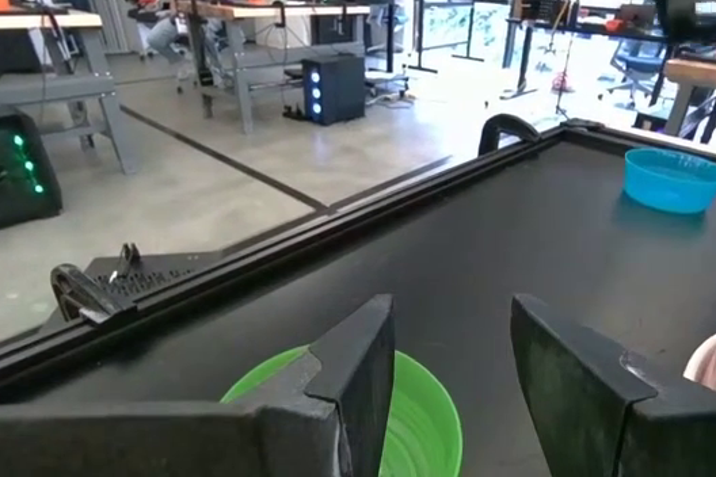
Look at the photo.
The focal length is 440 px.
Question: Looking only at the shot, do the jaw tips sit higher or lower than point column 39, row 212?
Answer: lower

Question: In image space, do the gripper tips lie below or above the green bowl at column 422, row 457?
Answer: above

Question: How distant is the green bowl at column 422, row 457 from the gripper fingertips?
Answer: 15.3 centimetres

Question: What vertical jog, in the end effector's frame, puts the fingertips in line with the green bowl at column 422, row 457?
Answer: down 13.0 centimetres

